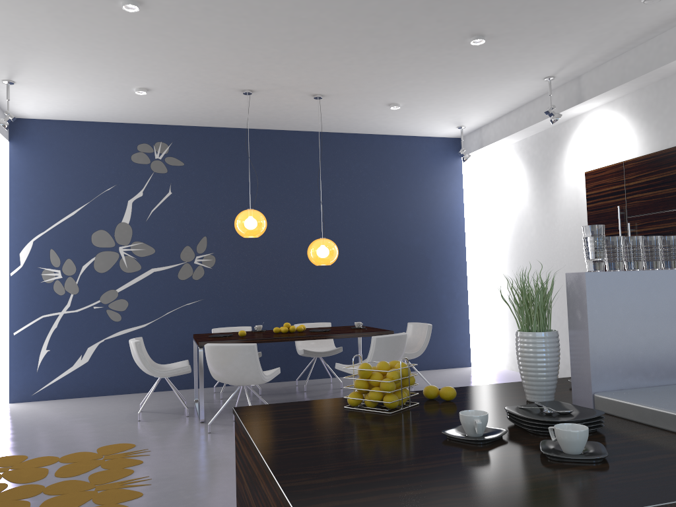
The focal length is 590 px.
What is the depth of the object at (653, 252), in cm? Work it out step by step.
Edges: (651, 235), (652, 269)
Physical span ~ 12.0 cm
Span in the image = sqrt((652 - 651)**2 + (269 - 235)**2) = 34 px
Depth = focal length * physical span / span in the image = 590 * 12.0 / 34 = 208.2 cm
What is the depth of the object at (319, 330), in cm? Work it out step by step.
Edges: (309, 330), (331, 329)
Physical span ~ 24.4 cm
Span in the image = sqrt((331 - 309)**2 + (330 - 329)**2) = 22 px
Depth = focal length * physical span / span in the image = 590 * 24.4 / 22 = 654.4 cm
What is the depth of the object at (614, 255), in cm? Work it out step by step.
Edges: (613, 236), (615, 270)
Physical span ~ 12.0 cm
Span in the image = sqrt((615 - 613)**2 + (270 - 236)**2) = 34 px
Depth = focal length * physical span / span in the image = 590 * 12.0 / 34 = 208.2 cm
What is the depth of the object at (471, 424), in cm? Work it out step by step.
Edges: (442, 432), (507, 431)
Physical span ~ 17.8 cm
Span in the image = sqrt((507 - 442)**2 + (432 - 431)**2) = 65 px
Depth = focal length * physical span / span in the image = 590 * 17.8 / 65 = 161.6 cm
